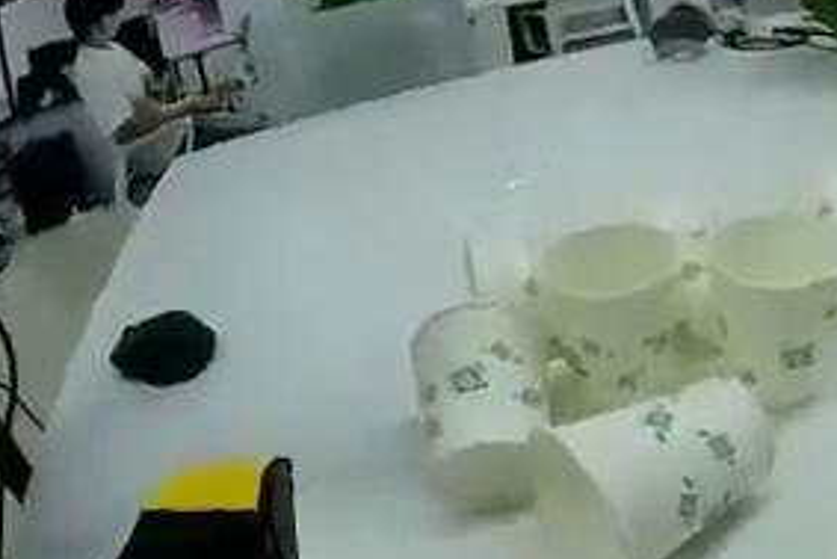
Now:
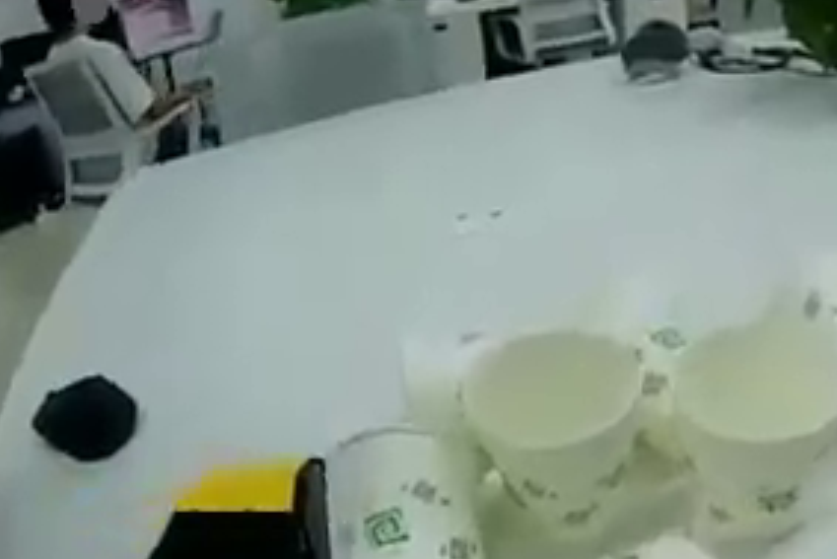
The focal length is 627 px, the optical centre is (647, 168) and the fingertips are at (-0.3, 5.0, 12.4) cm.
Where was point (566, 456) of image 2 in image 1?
[620, 310]
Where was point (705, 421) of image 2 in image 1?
[735, 276]
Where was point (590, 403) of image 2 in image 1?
[639, 265]
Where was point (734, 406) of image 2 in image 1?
[759, 269]
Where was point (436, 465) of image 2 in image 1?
[509, 332]
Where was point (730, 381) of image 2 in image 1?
[755, 256]
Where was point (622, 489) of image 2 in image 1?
[665, 358]
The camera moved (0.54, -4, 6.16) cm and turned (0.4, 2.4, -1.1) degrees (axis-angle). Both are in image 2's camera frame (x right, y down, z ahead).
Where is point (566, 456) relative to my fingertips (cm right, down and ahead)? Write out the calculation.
Match in image 1: (620, 310)
Lens distortion: too large to triangulate
Depth by eye ≈ 21.4 cm
Right of the camera ≈ -3.0 cm
Down from the camera ≈ 10.7 cm
From the fingertips = (right, down, depth) - fingertips = (-3.0, 10.7, 21.4) - (-0.3, 5.0, 12.4) = (-2.7, 5.7, 9.0) cm
Between the fingers? no
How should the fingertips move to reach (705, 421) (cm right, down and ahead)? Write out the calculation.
Match in image 1: (735, 276)
Lens distortion: too large to triangulate
Depth by eye ≈ 21.1 cm
Right of the camera ≈ 2.1 cm
Down from the camera ≈ 9.1 cm
From the fingertips = (right, down, depth) - fingertips = (2.1, 9.1, 21.1) - (-0.3, 5.0, 12.4) = (2.4, 4.1, 8.7) cm
Between the fingers? no
